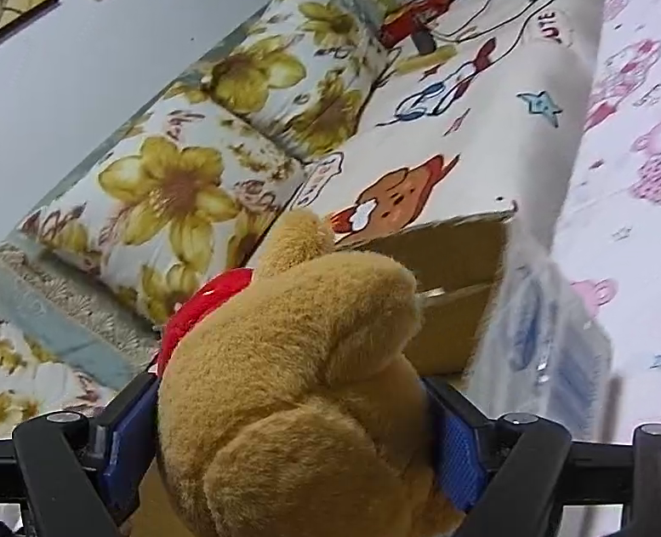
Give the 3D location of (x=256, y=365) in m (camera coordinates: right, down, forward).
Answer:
(-0.012, 0.015, 0.099)

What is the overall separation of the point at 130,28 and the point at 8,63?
0.318m

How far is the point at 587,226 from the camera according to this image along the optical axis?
1.124ft

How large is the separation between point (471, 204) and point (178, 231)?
461mm

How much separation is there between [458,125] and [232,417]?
0.850 m

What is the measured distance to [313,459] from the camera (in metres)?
0.095

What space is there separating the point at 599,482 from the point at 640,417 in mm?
163

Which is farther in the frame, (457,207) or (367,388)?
(457,207)

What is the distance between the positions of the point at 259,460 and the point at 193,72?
4.056ft

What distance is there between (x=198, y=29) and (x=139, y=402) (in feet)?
4.965

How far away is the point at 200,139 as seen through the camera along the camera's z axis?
3.383ft

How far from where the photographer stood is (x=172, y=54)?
1389 mm

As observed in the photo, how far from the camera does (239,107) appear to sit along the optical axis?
3.901 feet

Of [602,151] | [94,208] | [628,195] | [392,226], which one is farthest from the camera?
[94,208]

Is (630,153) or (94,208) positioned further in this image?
(94,208)

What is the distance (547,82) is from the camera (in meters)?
0.817

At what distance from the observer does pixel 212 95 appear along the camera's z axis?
1.181 m

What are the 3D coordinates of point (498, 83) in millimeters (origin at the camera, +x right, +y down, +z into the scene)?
(250, -268, 882)

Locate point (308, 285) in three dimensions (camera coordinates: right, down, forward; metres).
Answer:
(-0.004, 0.003, 0.103)

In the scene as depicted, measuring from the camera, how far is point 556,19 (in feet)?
3.135

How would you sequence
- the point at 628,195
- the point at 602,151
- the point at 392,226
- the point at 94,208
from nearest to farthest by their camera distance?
the point at 628,195
the point at 602,151
the point at 392,226
the point at 94,208

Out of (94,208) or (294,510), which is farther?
(94,208)

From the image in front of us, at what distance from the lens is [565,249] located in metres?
0.342
